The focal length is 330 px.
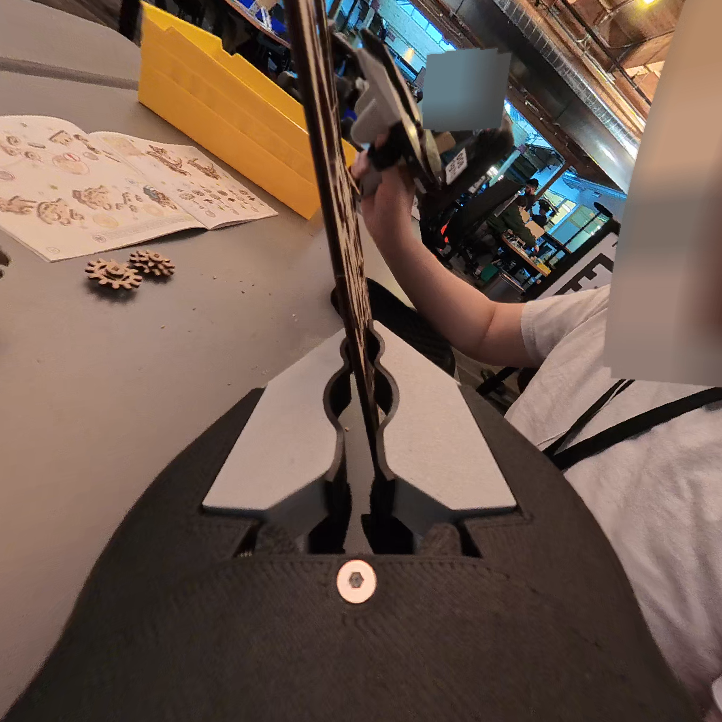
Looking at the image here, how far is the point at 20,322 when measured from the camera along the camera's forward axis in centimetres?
17.3

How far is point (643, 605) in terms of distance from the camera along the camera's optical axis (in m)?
0.22

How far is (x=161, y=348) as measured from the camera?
211mm

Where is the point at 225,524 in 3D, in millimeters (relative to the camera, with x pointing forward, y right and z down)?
(63, -26, 31)

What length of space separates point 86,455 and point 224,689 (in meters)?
0.15

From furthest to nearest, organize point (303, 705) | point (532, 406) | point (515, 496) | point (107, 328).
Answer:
point (532, 406) → point (107, 328) → point (515, 496) → point (303, 705)

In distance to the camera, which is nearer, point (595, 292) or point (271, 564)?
point (271, 564)

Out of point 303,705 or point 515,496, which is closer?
point 303,705

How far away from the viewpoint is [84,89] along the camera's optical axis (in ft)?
1.23

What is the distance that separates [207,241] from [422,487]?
331mm

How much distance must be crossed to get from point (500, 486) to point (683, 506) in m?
0.26

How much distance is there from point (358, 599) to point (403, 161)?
0.41 m

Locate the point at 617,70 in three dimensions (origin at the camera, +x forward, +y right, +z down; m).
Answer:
(4.437, 3.614, -4.094)

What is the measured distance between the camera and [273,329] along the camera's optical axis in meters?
0.29

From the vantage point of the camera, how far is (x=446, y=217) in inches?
82.60

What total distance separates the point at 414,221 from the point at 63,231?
121.8 centimetres

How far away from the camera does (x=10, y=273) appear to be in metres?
0.19

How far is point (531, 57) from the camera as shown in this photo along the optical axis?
15.396ft

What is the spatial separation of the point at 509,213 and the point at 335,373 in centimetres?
479.2

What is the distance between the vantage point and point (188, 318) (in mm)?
240

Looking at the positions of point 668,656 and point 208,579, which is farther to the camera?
point 668,656

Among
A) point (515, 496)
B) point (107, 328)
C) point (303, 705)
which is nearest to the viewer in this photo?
point (303, 705)

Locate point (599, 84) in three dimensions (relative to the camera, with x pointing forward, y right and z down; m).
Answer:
(4.541, 3.430, -3.989)
